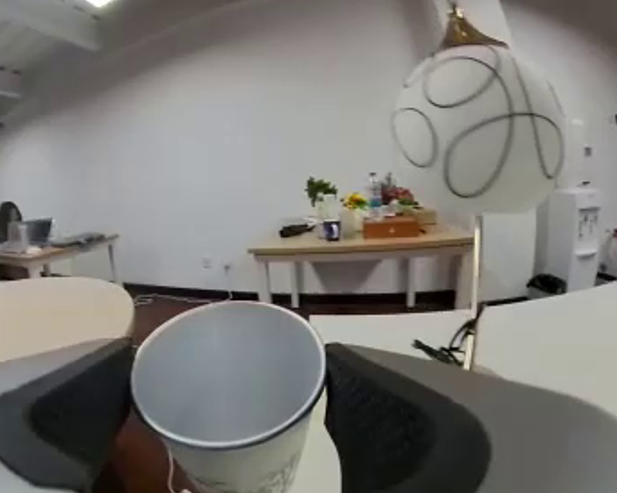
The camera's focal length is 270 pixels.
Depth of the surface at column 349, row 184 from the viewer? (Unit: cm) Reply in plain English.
The distance from the camera to the surface at column 349, row 184 is 219.7 centimetres.

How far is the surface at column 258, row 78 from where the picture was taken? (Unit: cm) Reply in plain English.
Measured from the camera, the surface at column 258, row 78 is 198.1 centimetres away.

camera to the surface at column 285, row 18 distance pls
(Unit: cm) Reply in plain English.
The distance from the camera to the surface at column 285, row 18 is 182.9 centimetres.

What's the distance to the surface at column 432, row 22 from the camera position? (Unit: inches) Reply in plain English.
In this image, the depth of the surface at column 432, row 22 is roughly 68.7 inches.

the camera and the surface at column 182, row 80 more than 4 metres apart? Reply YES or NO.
NO

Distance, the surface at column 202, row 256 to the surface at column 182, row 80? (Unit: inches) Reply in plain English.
The surface at column 202, row 256 and the surface at column 182, row 80 are 67.0 inches apart.

